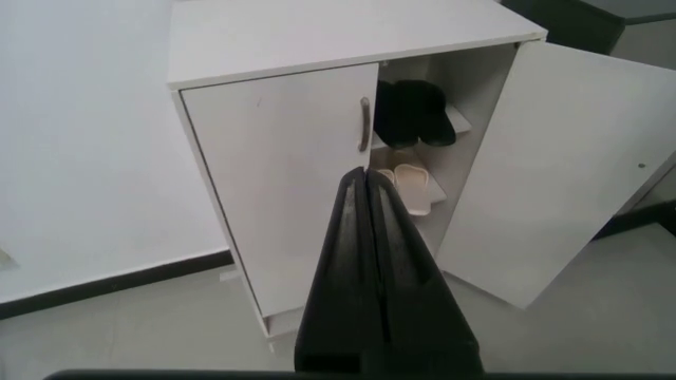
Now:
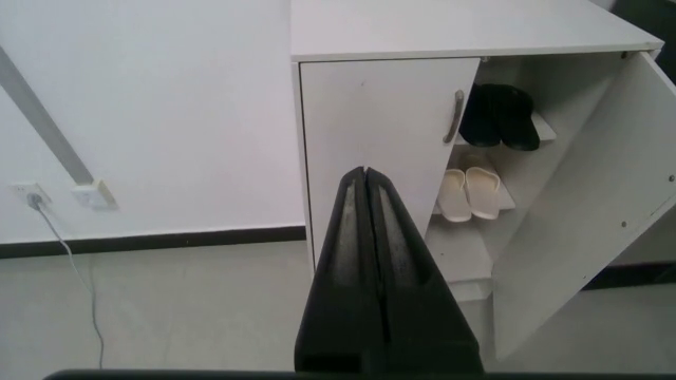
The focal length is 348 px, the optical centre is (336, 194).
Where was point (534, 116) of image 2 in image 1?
[449, 109]
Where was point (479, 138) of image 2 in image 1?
[396, 139]
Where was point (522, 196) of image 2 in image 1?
[451, 187]
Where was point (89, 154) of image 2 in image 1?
out of view
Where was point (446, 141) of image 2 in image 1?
[361, 150]
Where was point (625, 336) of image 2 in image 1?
[561, 298]
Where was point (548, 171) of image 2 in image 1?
[469, 161]
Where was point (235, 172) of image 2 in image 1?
[153, 204]
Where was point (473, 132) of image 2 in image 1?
[390, 134]
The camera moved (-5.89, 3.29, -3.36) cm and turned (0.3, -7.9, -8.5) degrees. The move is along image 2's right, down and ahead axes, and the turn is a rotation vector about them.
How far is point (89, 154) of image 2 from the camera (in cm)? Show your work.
In image 1: out of view, so can't triangulate
Estimated depth: about 90.2 cm
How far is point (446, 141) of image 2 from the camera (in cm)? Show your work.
In image 1: (361, 150)
Lens distortion: small
With the camera's turn undone = (361, 150) rotated by (-0.3, 7.9, 8.5) degrees = (416, 159)
Parallax in x = 416 - 446 = -30 px
Pixels from centre = 416 - 336 = 80 px
Depth = (focal length * move right - pixels from centre * move ahead) / parallax = (348 * (-5.89) - 80 * (-3.36)) / (-30) = (-2049.72 - (-268.8)) / (-30) = -1780.92 / (-30) = 59.4 cm
